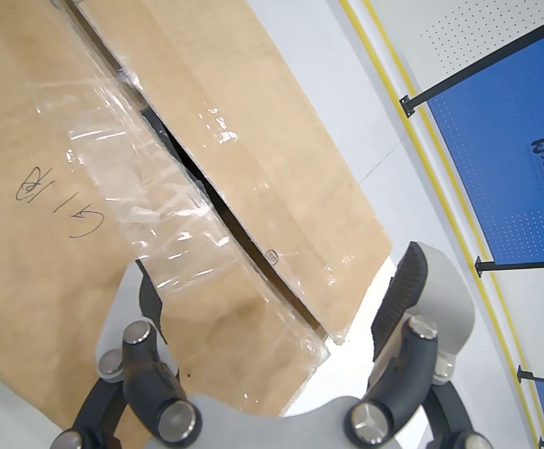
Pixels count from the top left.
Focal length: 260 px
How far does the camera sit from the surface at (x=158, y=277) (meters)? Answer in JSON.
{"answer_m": 0.131}
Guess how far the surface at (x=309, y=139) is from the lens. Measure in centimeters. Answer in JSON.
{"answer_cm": 19.8}
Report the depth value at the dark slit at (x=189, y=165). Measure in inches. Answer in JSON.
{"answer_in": 5.7}
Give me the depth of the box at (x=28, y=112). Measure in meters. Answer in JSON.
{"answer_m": 0.112}
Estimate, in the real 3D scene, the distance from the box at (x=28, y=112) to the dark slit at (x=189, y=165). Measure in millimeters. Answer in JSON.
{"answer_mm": 71}
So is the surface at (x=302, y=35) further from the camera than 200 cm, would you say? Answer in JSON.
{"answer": false}
